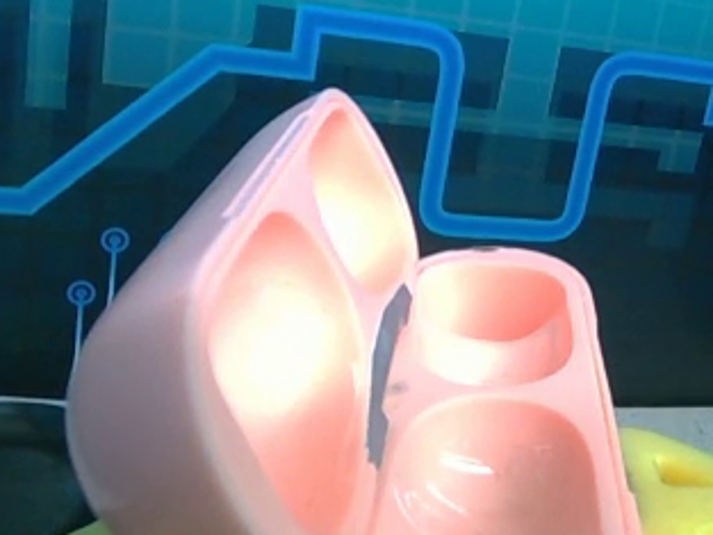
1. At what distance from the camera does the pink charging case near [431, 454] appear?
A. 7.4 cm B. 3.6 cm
A.
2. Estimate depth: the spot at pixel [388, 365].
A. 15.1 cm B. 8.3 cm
B.
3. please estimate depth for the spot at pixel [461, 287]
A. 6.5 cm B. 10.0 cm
B.
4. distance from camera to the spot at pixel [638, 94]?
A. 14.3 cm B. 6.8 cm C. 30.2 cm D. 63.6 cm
D.
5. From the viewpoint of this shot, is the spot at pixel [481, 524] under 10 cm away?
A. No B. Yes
B.
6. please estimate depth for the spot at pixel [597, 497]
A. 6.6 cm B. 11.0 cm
A.
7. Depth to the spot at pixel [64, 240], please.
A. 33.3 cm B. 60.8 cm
B.
